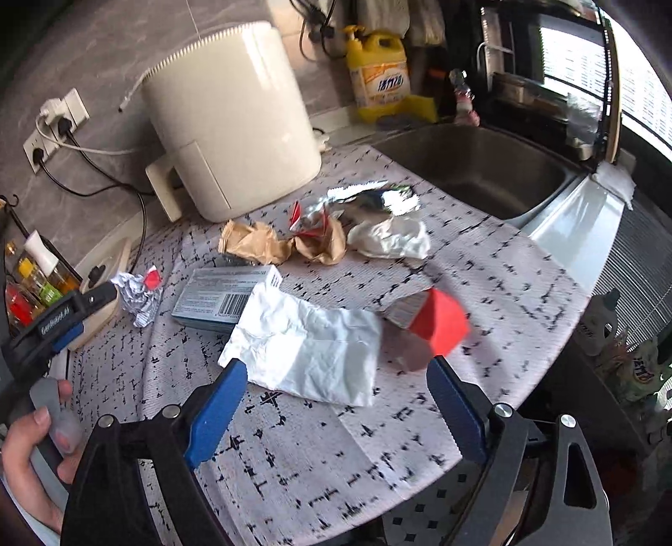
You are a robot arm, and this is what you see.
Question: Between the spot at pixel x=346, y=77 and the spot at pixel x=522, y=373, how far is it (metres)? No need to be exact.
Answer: 0.63 metres.

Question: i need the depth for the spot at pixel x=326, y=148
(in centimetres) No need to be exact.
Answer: 39 centimetres.

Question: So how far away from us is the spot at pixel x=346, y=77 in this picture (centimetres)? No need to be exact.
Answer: 45 centimetres.

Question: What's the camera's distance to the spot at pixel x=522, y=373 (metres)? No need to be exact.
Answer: 0.14 metres.

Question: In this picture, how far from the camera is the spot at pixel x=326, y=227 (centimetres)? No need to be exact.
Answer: 24 centimetres.

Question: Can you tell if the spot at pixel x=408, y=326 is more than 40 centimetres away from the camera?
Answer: No.

